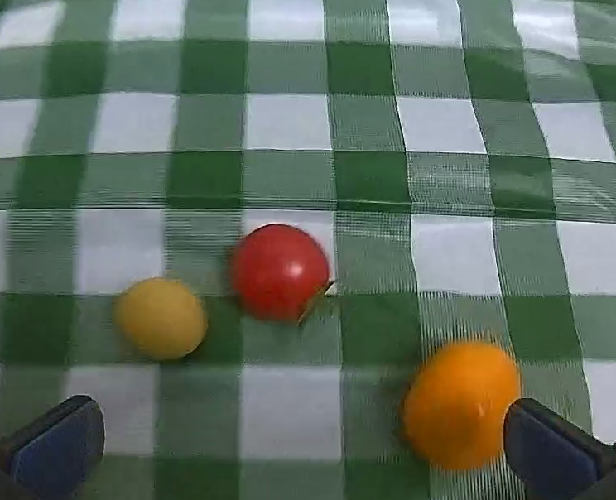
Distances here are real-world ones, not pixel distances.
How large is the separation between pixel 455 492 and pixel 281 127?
149mm

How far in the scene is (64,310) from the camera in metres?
0.205

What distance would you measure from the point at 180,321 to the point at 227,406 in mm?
32

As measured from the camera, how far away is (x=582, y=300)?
0.216 meters

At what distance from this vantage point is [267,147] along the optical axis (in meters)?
0.232

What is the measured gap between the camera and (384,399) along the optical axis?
0.198m

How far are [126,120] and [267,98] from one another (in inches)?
2.27

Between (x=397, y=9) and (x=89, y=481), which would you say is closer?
(x=89, y=481)

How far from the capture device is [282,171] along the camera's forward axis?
0.228 m

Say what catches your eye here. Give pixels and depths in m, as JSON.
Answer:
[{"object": "red tomato", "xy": [279, 271], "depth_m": 0.194}, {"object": "orange fruit", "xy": [461, 403], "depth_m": 0.171}, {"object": "small yellow fruit", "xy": [161, 319], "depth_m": 0.190}]

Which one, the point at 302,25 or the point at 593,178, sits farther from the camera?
the point at 302,25

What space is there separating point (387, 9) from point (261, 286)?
0.474ft

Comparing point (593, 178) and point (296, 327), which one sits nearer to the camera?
point (296, 327)

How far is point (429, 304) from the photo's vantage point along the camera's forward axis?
21.2 centimetres

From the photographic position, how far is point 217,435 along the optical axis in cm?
19.0

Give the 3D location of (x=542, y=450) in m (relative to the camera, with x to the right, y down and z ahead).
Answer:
(0.049, 0.042, 0.116)

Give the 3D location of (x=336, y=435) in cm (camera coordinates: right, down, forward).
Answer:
(0.9, 6.0, 19.2)

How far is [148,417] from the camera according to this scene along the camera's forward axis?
19.2 centimetres
